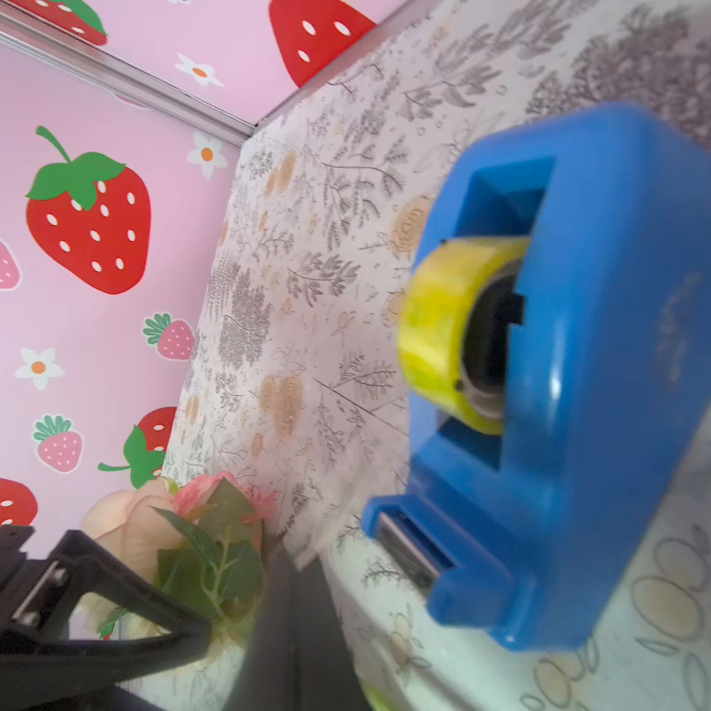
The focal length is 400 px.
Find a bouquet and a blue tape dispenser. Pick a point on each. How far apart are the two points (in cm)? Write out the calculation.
Bouquet: at (183, 534), depth ~ 21.7 cm
Blue tape dispenser: at (591, 268), depth ~ 7.3 cm
Offset across the image ~ 15.9 cm
Depth offset = 21.7 - 7.3 = 14.4 cm
Distance = sqrt(offset across the image**2 + depth offset**2) = sqrt(15.9**2 + 14.4**2) = 21.5 cm
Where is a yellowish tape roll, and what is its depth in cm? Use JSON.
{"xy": [468, 262], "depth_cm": 8.7}
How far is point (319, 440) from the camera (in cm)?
23.8
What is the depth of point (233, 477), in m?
0.346
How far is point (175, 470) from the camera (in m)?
0.565
